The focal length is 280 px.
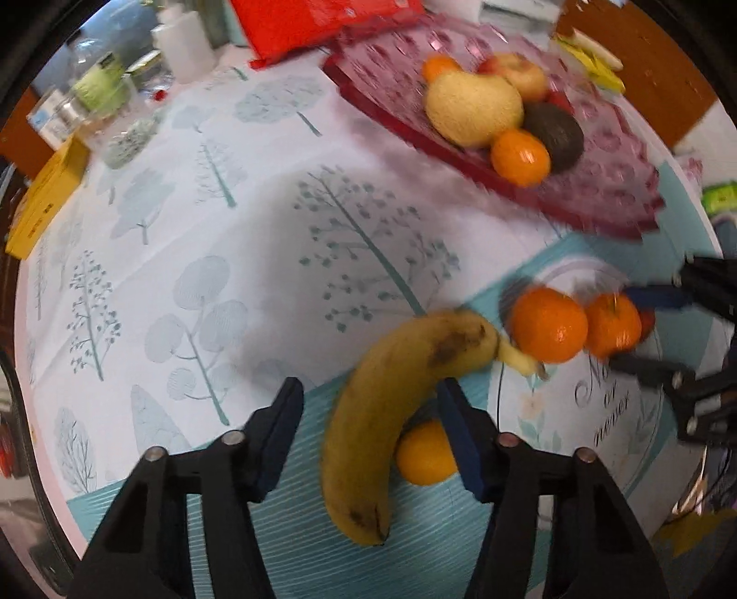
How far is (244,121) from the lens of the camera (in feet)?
0.63

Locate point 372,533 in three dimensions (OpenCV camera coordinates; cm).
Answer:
(0.3, 10.2, 10.1)

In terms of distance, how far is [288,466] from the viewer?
13.5cm

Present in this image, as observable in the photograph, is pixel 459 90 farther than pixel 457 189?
No

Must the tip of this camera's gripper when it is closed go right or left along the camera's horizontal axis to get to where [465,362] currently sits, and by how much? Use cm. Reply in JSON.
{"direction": "right", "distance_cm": 4.5}

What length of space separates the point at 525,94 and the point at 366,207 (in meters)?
0.17

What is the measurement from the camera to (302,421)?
141 mm

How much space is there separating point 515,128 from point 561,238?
86mm

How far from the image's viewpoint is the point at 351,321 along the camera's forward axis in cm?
15.3

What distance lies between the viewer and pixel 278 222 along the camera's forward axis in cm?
16.7

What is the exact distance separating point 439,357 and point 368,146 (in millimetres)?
158

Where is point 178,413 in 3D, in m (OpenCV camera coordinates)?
(-0.116, 0.062, 0.138)

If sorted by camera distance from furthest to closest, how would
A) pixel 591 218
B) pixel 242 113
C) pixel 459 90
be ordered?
pixel 242 113, pixel 459 90, pixel 591 218

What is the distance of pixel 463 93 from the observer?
0.13 meters

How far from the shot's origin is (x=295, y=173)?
0.18m

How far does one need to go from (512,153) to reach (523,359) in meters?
0.12

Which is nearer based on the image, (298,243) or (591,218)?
(591,218)

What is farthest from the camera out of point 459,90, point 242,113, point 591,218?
point 242,113

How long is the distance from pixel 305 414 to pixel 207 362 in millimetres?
66

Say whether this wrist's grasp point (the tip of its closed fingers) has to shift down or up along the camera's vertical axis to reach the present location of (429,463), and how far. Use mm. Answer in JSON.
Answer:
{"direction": "down", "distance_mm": 32}

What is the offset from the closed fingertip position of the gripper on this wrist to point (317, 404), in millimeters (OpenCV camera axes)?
(-26, 14, 13)

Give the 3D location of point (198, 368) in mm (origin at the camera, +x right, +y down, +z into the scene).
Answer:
(-100, 34, 145)

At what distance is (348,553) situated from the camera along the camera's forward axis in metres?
0.12

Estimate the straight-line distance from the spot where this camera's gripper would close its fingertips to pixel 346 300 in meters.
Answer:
0.05

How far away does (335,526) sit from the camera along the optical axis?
0.414ft

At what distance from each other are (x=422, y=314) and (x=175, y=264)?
16.5cm

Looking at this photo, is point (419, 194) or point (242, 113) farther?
point (242, 113)
